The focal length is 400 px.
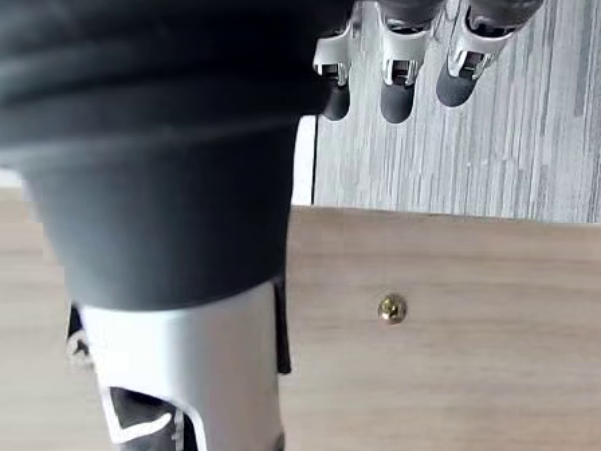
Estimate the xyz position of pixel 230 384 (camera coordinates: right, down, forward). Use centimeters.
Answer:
(-1.1, 2.6, 6.8)

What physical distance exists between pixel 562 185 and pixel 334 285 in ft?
3.48

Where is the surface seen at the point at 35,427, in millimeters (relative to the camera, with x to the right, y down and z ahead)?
(-89, 68, 143)

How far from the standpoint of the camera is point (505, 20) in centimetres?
12.5

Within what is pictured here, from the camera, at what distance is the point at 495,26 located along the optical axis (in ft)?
0.43

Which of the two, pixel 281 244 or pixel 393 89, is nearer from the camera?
pixel 281 244

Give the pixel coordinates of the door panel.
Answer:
(518, 376)

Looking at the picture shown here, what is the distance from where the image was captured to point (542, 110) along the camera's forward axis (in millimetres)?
1050

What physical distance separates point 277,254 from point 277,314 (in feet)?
0.04

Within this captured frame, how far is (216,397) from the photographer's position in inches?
2.67

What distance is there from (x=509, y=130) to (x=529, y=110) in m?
0.10

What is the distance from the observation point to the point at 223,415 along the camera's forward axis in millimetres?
69

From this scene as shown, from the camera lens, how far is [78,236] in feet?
0.21

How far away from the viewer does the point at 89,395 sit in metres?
0.14

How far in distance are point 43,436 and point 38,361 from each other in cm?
2.5

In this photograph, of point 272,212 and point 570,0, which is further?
point 570,0

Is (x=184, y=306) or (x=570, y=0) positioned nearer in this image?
(x=184, y=306)

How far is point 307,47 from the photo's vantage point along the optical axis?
0.199 feet
